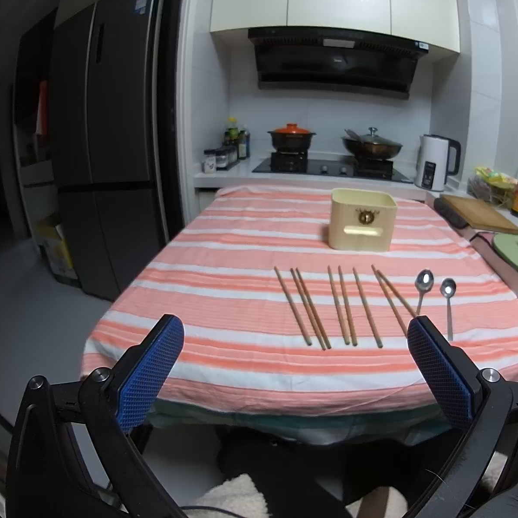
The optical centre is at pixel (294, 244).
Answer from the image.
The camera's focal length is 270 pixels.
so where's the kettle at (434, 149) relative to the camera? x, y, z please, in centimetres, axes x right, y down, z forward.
[60.0, -39.2, 97.9]
